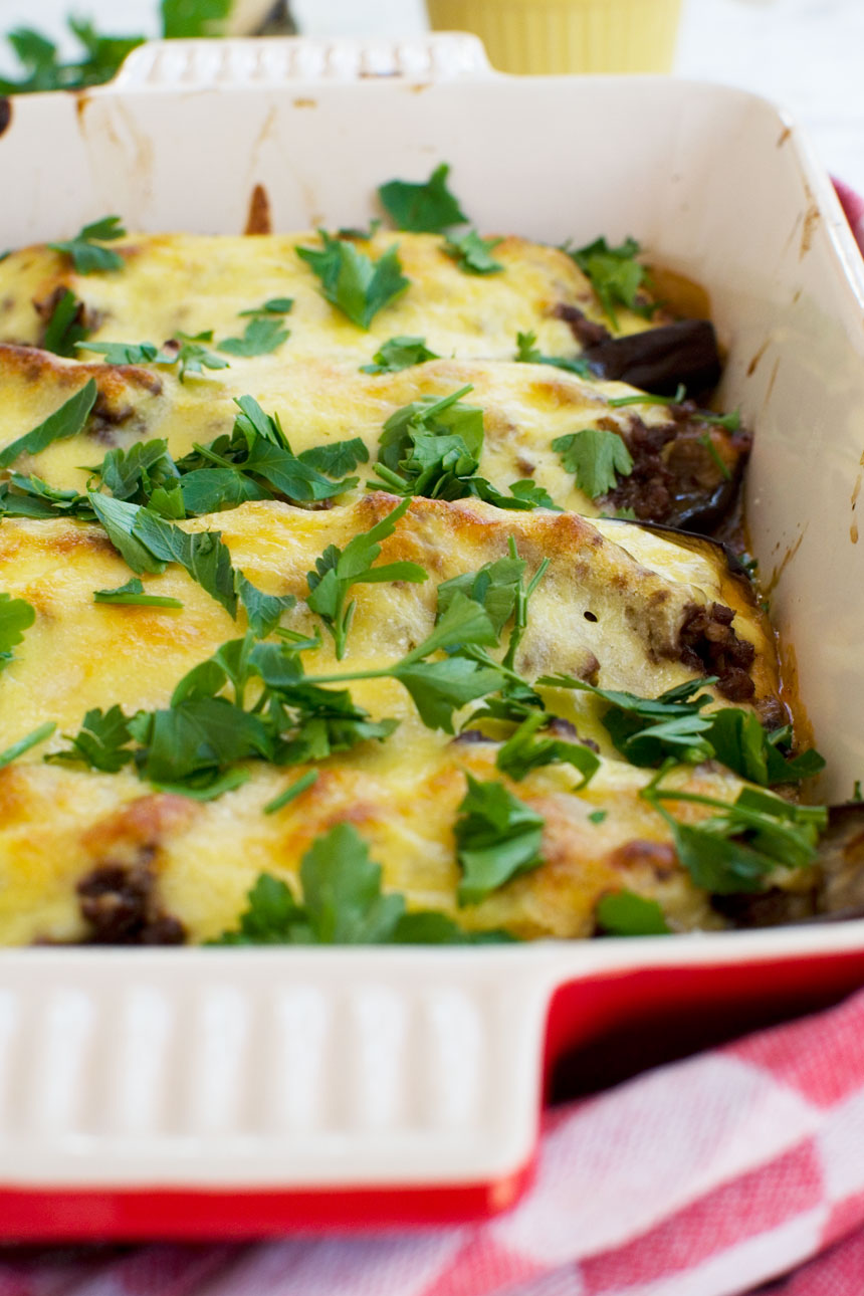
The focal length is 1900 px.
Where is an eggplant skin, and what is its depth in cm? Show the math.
Pixel: (661, 358)
Edge pixels: (589, 361), (719, 356)
Size in pixels = √((719 - 589)² + (361 - 356)²) = 130 px
Physical size ≈ 3.4 cm
Distance from the camera = focal length · physical size / size in pixels = 1900 · 3.4 / 130 = 49.7 cm
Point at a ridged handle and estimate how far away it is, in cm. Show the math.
Pixel: (296, 59)
Edge pixels: (122, 67), (483, 56)
Size in pixels = √((483 - 122)² + (67 - 56)²) = 361 px
Physical size ≈ 10.4 cm
Distance from the camera = focal length · physical size / size in pixels = 1900 · 10.4 / 361 = 54.7 cm
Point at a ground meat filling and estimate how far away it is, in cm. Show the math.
Pixel: (680, 472)
Edge pixels: (605, 496), (745, 460)
Size in pixels = √((745 - 605)² + (496 - 460)²) = 145 px
Physical size ≈ 3.5 cm
Distance from the camera = focal length · physical size / size in pixels = 1900 · 3.5 / 145 = 45.9 cm
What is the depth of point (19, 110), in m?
0.530
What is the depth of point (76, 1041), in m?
0.292
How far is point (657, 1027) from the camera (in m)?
0.316
